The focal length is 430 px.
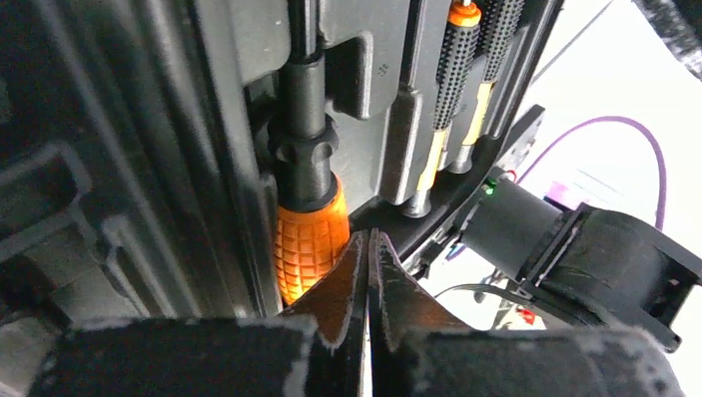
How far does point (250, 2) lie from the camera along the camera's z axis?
7.5 centimetres

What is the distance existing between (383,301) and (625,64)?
54.7 cm

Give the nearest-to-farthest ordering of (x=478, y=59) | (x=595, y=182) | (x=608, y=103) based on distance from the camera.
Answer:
(x=478, y=59) < (x=608, y=103) < (x=595, y=182)

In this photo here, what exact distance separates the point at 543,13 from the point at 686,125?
0.454m

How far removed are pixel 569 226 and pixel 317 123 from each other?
0.249 metres

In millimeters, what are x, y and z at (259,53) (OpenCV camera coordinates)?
(-18, -28, 83)

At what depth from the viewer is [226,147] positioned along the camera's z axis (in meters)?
0.089

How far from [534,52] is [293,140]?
12.7 cm

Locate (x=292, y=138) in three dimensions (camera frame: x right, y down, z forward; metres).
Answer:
(-0.015, -0.015, 0.111)

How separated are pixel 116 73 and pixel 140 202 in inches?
1.12

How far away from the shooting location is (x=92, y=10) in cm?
6.3

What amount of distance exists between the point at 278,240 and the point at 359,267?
34 millimetres

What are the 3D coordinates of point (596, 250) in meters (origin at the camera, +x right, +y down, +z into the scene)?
(0.154, 0.033, 0.264)

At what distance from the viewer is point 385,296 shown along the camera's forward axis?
0.087 m

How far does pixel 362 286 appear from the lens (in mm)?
99

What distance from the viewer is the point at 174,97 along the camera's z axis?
0.077m

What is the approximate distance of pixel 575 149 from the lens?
605 mm

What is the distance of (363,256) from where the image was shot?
0.115 meters

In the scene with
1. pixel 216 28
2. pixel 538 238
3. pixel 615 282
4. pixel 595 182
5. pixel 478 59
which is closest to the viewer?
pixel 216 28

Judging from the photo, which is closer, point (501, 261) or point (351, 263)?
point (351, 263)

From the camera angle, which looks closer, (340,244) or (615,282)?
(340,244)

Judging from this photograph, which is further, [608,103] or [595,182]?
[595,182]

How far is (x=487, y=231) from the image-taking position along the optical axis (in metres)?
0.308
